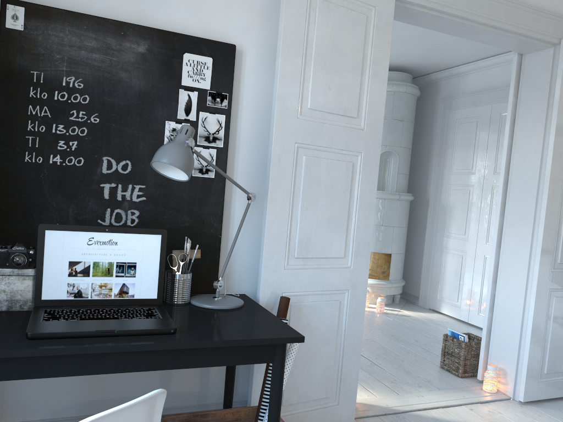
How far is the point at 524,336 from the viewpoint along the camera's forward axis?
3.21 meters

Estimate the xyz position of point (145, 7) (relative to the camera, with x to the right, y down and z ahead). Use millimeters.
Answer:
(-592, -929, 2130)

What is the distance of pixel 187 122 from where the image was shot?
86.2 inches

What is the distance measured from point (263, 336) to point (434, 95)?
5.08m

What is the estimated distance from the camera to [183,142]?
176 centimetres

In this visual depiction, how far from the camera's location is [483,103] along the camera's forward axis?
16.9ft

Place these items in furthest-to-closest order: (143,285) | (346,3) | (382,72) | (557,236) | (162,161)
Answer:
(557,236)
(382,72)
(346,3)
(143,285)
(162,161)

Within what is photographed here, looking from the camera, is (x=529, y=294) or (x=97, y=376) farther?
(x=529, y=294)

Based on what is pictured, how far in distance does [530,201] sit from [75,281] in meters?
2.81

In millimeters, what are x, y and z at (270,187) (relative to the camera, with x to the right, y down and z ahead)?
(-52, -149, 2244)

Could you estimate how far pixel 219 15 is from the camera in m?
2.26

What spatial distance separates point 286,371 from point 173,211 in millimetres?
861

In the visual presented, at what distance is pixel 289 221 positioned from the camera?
2.32 m

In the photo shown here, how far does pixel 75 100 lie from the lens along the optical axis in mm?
2004

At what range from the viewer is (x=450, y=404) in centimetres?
306

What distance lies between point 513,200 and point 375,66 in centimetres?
153

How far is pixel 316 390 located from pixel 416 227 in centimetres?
400

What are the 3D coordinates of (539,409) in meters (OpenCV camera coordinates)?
(1.65, 1.22, 3.13)

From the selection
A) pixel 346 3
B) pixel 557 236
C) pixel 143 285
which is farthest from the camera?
pixel 557 236

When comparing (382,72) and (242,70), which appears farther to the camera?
(382,72)

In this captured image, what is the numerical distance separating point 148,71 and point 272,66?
0.61 m

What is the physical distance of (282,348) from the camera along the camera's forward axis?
1.71 meters

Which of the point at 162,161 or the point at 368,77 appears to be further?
the point at 368,77
